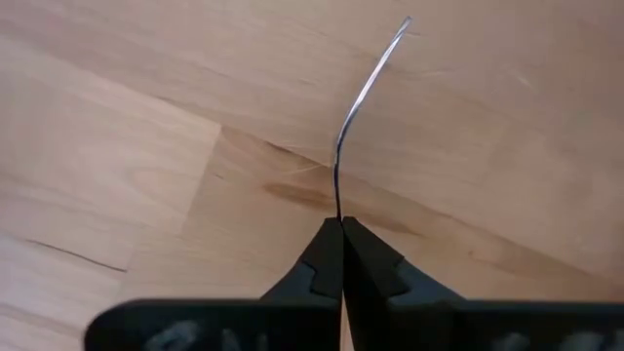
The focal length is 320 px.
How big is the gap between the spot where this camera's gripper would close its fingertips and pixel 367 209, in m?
0.024

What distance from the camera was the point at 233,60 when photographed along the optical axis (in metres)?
0.122

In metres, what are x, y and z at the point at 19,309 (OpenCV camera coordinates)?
(-0.114, 0.052, 0.122)

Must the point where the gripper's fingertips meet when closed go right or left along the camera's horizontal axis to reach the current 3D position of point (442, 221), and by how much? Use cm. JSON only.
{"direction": "right", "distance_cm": 4.4}

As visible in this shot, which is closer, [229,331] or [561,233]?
[229,331]

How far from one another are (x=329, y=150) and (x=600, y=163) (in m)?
0.119

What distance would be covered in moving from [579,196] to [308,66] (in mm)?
130

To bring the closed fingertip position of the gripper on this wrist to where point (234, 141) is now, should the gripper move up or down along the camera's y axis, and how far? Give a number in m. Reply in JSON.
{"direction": "up", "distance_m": 0.032}

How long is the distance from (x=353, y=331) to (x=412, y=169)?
0.071 m

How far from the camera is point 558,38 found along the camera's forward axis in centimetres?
13.1

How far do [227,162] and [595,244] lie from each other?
0.163m

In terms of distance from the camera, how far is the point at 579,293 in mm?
139

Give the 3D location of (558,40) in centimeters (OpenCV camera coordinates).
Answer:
(10.3, -5.7, 13.1)

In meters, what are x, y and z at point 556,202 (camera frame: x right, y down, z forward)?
(0.106, 0.011, 0.136)

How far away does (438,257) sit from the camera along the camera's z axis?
5.25 inches

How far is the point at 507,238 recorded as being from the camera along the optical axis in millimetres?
135

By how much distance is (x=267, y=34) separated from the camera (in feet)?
0.400

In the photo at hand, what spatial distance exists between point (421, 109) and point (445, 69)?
0.019 meters

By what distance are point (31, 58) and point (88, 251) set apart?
7.5 centimetres

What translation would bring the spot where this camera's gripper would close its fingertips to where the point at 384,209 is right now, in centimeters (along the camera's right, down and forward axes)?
(1.9, -0.5, 2.1)

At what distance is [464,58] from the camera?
0.128 meters

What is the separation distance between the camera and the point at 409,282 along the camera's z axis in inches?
2.45

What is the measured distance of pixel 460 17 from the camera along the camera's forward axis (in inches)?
5.00
